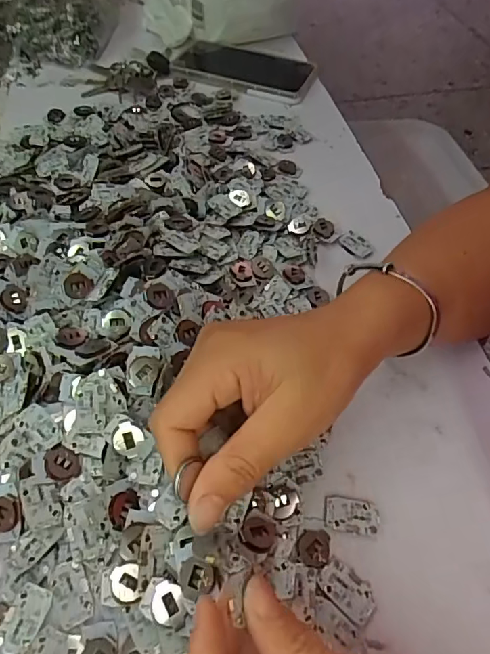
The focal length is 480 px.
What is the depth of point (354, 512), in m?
0.272
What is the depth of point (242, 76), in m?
0.569
